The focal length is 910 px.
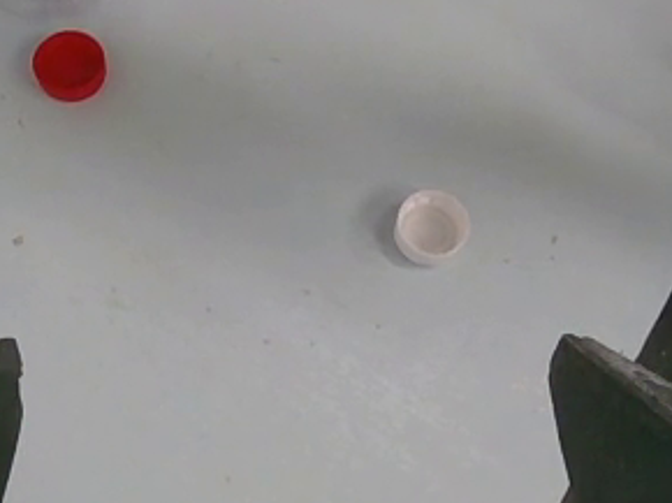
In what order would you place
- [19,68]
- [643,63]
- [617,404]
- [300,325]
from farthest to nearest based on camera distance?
[643,63] → [19,68] → [300,325] → [617,404]

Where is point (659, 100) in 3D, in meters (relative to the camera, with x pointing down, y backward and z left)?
(-0.073, -0.445, -0.156)

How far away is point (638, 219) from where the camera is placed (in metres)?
0.42

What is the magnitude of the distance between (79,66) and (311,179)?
117 millimetres

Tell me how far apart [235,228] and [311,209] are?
0.115 feet

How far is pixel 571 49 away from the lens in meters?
0.45

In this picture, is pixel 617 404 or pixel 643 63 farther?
pixel 643 63

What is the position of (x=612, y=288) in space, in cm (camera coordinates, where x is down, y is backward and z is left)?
(1.6, -40.7, -12.2)

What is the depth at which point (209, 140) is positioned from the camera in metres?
0.41

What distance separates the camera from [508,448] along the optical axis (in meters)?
0.38

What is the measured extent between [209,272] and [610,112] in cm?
20.7

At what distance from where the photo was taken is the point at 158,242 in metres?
0.39

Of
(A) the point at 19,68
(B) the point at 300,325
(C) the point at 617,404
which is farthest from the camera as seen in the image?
(A) the point at 19,68

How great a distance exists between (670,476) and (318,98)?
335mm

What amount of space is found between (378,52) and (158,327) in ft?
0.56

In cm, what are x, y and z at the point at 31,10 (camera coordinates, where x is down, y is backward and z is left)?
(-11.0, -40.6, 13.9)

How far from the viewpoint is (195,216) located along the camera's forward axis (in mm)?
395

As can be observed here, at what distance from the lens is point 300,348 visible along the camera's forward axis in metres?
0.38

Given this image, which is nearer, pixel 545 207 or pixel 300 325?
pixel 300 325

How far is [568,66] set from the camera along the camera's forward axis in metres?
0.45

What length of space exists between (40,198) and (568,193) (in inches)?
9.36

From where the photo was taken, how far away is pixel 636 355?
397mm
